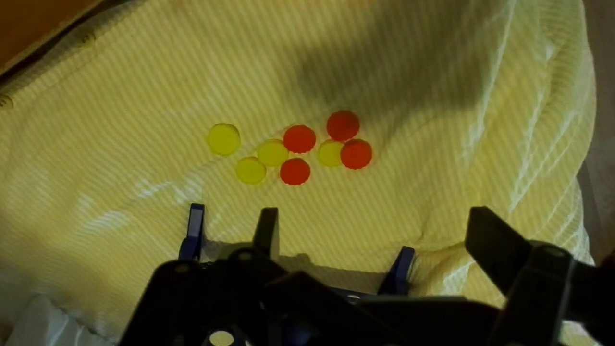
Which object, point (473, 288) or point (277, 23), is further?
point (473, 288)

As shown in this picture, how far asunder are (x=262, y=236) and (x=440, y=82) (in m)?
0.238

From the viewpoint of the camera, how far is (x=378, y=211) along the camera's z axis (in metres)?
0.396

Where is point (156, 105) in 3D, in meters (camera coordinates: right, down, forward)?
(-0.145, -0.066, 0.334)

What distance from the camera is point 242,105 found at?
1.091ft

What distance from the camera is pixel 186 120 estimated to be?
34.2cm

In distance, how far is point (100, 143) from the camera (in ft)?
1.169

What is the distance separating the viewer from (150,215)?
1.345 feet

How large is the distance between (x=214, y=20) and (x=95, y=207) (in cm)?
25.5

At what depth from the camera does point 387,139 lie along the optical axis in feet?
1.132

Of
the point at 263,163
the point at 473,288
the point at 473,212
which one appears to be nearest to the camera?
the point at 473,212

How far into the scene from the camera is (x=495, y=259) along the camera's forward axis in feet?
0.447

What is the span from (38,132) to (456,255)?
451mm

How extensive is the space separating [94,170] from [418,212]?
348 mm

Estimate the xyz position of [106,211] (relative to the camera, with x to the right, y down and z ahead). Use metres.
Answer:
(-0.232, 0.041, 0.402)

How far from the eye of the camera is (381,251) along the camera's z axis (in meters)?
0.427

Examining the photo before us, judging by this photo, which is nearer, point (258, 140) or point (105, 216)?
point (258, 140)

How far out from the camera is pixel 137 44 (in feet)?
1.008

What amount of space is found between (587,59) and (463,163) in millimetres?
185

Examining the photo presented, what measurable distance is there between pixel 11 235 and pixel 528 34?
23.01 inches

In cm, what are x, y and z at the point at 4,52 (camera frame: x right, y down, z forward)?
(-25.3, -10.2, 29.2)

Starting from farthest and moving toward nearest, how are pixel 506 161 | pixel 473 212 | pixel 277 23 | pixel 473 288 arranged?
1. pixel 473 288
2. pixel 506 161
3. pixel 277 23
4. pixel 473 212
